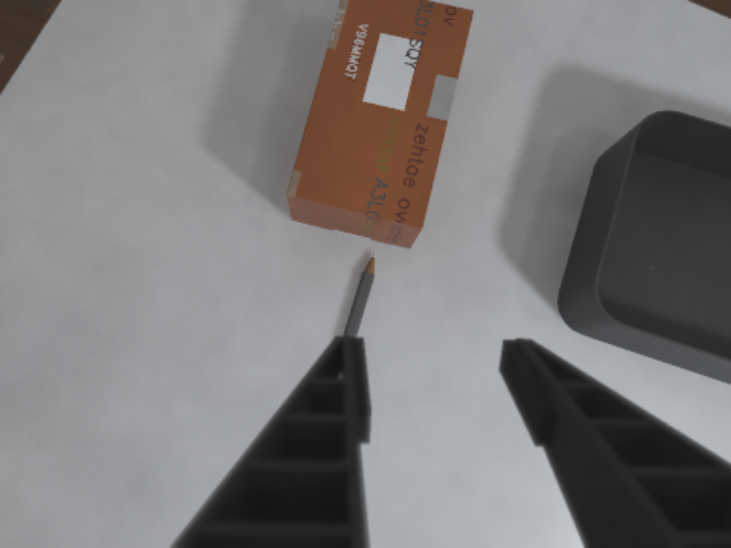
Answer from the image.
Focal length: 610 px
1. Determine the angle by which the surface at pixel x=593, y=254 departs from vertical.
0°
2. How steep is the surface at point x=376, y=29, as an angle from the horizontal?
0°
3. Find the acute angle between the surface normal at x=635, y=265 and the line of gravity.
0°
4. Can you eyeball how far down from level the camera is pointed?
79°
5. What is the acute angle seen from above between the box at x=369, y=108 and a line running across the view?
76°
